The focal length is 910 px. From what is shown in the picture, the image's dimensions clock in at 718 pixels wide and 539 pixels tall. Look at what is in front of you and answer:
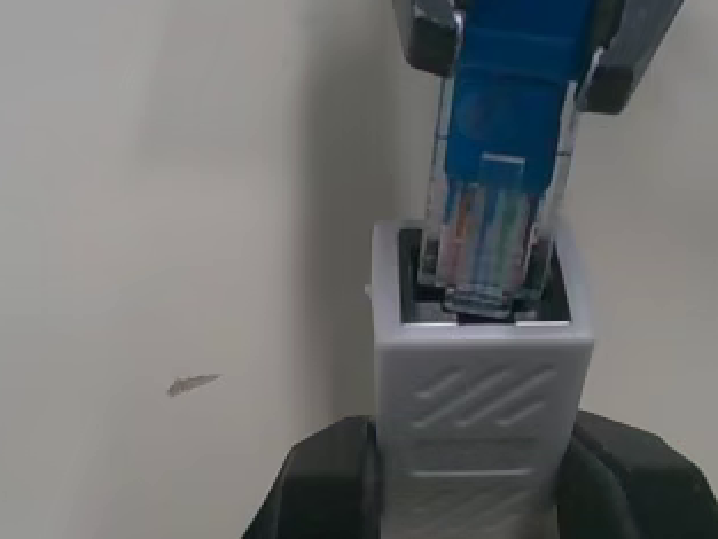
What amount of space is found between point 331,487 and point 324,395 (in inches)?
1.74

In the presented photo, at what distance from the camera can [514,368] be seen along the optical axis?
8.3 cm

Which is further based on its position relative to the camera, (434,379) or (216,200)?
(216,200)

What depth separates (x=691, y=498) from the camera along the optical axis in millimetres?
71

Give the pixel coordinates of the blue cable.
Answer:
[496, 221]

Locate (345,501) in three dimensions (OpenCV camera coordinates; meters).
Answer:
(-0.001, 0.019, 0.073)

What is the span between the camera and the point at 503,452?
0.292ft

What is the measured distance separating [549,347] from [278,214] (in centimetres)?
7.6

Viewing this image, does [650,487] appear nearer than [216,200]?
Yes

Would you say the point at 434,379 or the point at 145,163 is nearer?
the point at 434,379

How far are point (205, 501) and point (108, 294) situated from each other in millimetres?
42

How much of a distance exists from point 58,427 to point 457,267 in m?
0.064

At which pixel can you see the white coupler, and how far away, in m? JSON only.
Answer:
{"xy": [478, 409], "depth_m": 0.085}

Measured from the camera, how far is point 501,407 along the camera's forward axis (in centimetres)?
8.5

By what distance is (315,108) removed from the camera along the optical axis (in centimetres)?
17.2

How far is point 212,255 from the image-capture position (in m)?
0.142

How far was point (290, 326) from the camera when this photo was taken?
0.426 ft

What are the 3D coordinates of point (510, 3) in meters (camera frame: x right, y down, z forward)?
(0.012, -0.021, 0.073)

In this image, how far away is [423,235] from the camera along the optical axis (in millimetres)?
83
